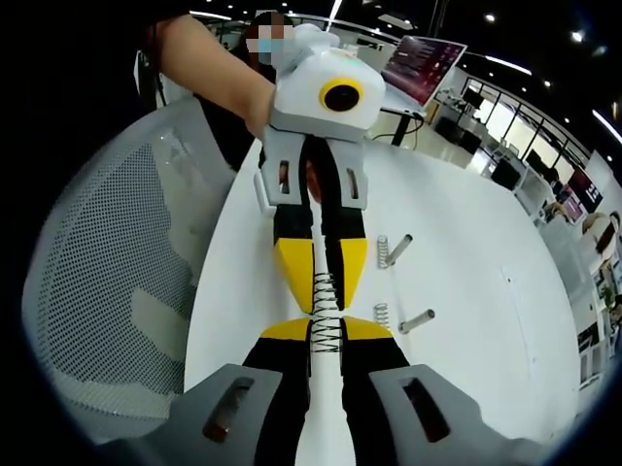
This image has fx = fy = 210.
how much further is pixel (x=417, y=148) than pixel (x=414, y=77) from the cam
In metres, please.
2.477 metres
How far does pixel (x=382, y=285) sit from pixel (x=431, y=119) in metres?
5.228 metres
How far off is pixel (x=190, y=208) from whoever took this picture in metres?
0.236 metres
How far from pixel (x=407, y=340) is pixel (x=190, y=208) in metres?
0.326 metres
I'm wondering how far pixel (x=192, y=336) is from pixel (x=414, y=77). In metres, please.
0.718 metres
